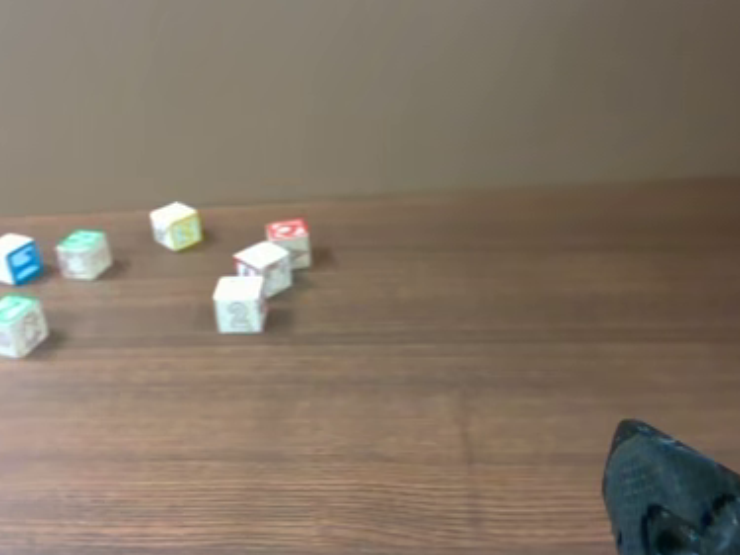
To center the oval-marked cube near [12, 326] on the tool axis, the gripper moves 19.3 cm left and 17.3 cm down.
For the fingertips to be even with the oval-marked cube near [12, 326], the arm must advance 28.4 cm.
